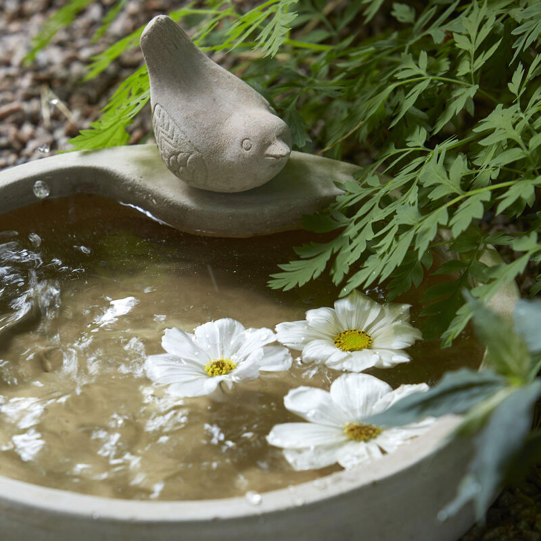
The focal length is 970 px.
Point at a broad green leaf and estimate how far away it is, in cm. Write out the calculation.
Pixel: (443, 397)
Endpoints: (369, 422), (502, 377)
Size in pixels = sqrt((502 - 369)^2 + (422 - 377)^2) = 140 px
Real size: about 4.7 cm
Depth = focal length * real size / size in pixels = 970 * 4.7 / 140 = 32.6 cm
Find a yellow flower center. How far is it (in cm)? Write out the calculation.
Pixel: (352, 340)
Endpoints: (334, 341), (371, 339)
Size in pixels = sqrt((371 - 334)^2 + (341 - 339)^2) = 37 px
Real size: about 1.7 cm
Depth = focal length * real size / size in pixels = 970 * 1.7 / 37 = 44.6 cm
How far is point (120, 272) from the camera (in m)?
0.491
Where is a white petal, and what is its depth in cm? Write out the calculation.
Pixel: (304, 435)
Endpoints: (266, 437), (345, 435)
Size in pixels = sqrt((345 - 266)^2 + (437 - 435)^2) = 79 px
Real size: about 3.1 cm
Depth = focal length * real size / size in pixels = 970 * 3.1 / 79 = 38.1 cm
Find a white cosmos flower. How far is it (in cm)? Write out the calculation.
Pixel: (342, 423)
Endpoints: (268, 441), (427, 388)
Size in pixels = sqrt((427 - 268)^2 + (441 - 388)^2) = 168 px
Real size: about 6.7 cm
Depth = focal length * real size / size in pixels = 970 * 6.7 / 168 = 38.7 cm
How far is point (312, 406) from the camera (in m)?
0.396
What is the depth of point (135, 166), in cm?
53.8
